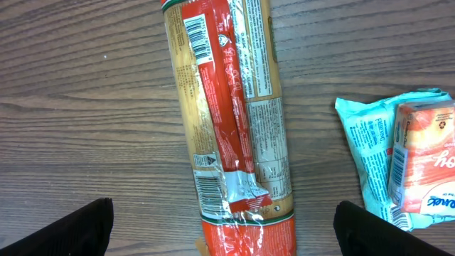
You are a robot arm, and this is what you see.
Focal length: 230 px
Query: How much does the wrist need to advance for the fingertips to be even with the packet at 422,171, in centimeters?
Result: Approximately 5.2 centimeters.
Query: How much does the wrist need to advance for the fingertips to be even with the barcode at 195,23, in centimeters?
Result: Approximately 10.4 centimeters.
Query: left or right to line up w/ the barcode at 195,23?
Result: Left, judging by the image.
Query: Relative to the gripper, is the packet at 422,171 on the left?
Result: no
